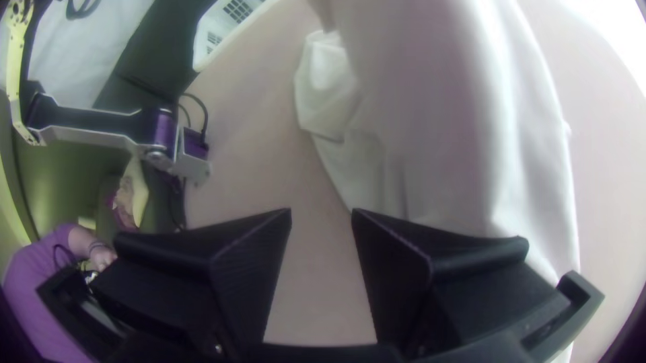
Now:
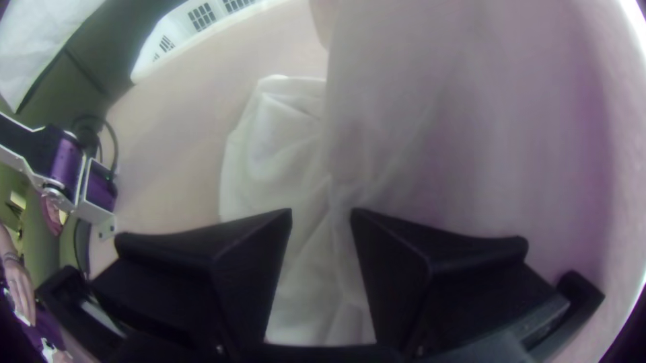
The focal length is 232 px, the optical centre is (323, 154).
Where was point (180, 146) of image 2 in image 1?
[259, 94]
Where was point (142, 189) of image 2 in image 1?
[233, 132]
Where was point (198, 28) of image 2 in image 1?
[236, 18]
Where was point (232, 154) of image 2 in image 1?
[300, 85]
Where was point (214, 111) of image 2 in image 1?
[279, 64]
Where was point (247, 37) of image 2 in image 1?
[288, 12]
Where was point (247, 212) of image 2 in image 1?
[317, 114]
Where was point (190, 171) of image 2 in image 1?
[271, 105]
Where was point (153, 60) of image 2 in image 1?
[207, 52]
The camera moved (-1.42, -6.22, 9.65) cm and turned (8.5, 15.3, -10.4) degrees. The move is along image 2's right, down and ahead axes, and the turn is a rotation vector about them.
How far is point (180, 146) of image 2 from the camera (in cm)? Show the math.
Match in image 1: (259, 94)
Lens distortion: too large to triangulate
Depth by eye ≈ 22.8 cm
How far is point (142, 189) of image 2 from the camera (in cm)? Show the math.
Match in image 1: (233, 132)
Lens distortion: too large to triangulate
Depth by eye ≈ 21.2 cm
